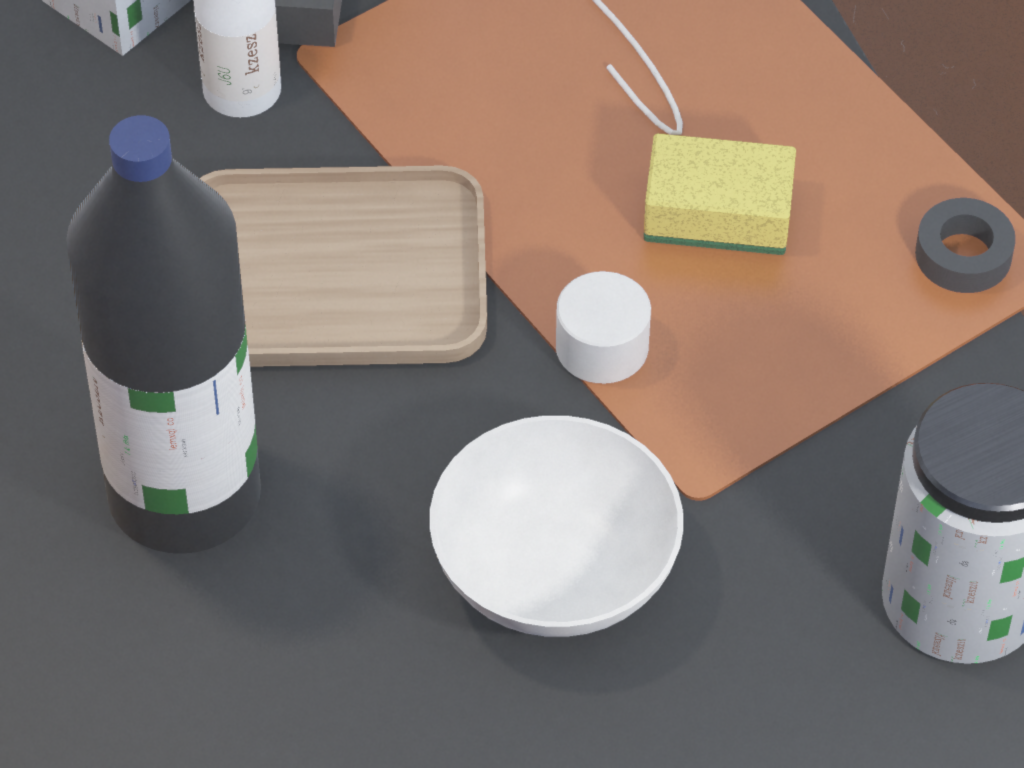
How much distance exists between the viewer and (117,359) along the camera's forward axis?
179.9 cm

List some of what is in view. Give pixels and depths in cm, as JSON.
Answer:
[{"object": "cylinder", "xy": [603, 327], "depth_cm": 198.4}, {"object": "bowl", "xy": [556, 525], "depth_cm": 194.8}]

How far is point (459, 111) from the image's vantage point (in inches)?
83.88

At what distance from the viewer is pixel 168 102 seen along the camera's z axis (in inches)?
84.14

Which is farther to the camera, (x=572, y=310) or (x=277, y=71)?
(x=277, y=71)

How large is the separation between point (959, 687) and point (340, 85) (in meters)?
0.559

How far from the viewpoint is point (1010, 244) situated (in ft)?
6.715

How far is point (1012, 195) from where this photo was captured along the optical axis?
3.208m

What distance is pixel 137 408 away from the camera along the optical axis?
1.830 m

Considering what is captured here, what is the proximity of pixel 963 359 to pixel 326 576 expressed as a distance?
401mm

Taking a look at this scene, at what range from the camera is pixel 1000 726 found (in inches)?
73.91

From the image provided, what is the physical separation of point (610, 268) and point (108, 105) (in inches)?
13.21

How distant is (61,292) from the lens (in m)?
2.049

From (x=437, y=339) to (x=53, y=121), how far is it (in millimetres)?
295

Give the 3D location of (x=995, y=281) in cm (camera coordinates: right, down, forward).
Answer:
(28.8, -6.1, 204.9)

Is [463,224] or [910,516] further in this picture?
[463,224]

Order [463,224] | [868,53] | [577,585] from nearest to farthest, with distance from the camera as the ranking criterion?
1. [577,585]
2. [463,224]
3. [868,53]

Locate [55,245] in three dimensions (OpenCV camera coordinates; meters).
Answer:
(-0.275, -0.083, 2.070)
